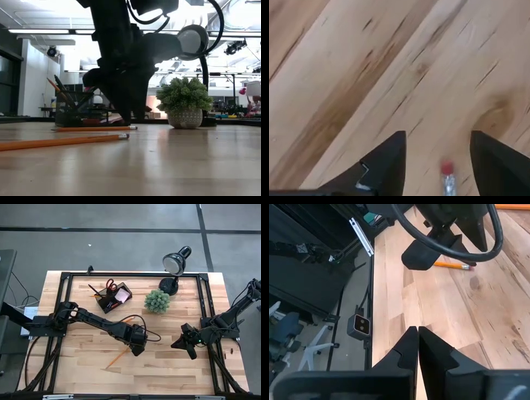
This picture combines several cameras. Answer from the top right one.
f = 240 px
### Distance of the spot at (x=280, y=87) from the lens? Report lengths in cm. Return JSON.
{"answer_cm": 13.4}

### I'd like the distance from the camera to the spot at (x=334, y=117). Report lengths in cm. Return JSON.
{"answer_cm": 13.5}

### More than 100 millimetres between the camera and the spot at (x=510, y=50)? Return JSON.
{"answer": true}

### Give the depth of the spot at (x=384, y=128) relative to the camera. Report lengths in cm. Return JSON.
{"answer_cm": 13.5}

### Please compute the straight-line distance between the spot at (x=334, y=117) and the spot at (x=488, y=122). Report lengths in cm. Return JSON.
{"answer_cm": 8.5}

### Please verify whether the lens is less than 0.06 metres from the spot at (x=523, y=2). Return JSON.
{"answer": false}

